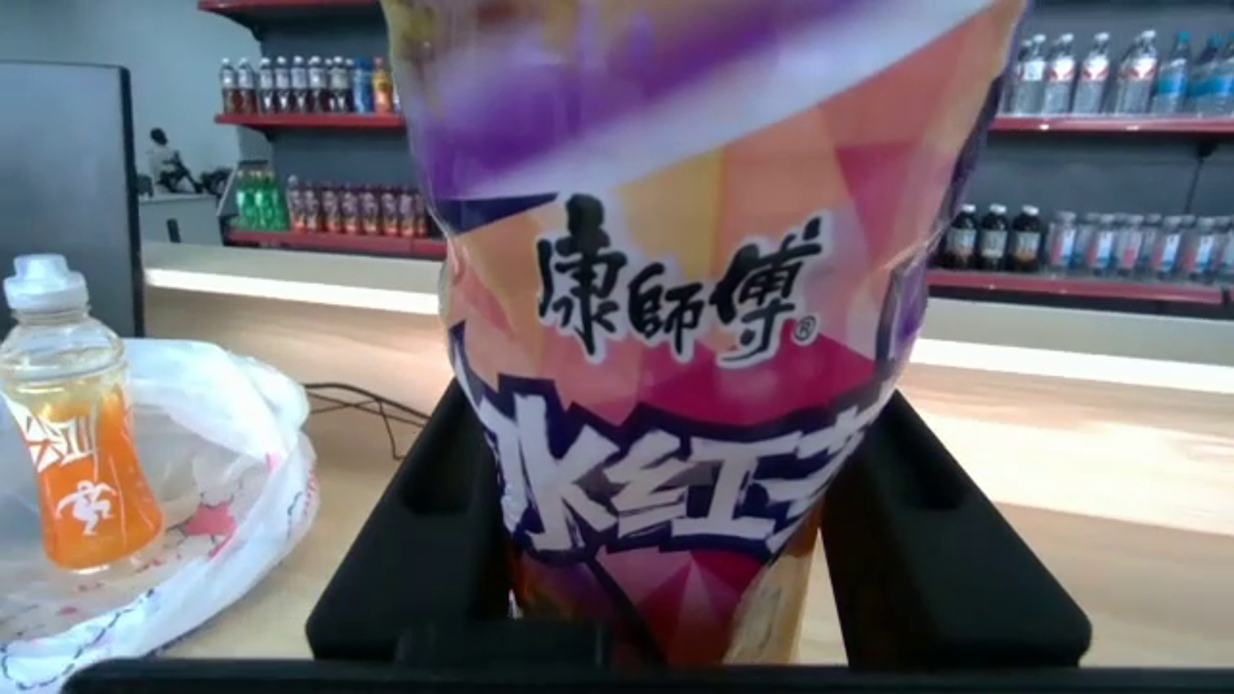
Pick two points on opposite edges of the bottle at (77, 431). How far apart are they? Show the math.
Real size: about 23.5 cm
Opposite edges: (37, 255), (109, 570)
Size in pixels = sqrt((109 - 37)^2 + (570 - 255)^2) = 323 px
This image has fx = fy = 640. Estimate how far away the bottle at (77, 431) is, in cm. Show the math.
Distance from the camera = focal length * real size / size in pixels = 640 * 23.5 / 323 = 46.6 cm
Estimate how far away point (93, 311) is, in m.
0.673
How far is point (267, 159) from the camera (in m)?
2.234
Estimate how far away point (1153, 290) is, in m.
1.533
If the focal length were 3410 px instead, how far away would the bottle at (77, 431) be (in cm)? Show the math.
Distance from the camera = focal length * real size / size in pixels = 3410 * 23.5 / 323 = 248.1 cm
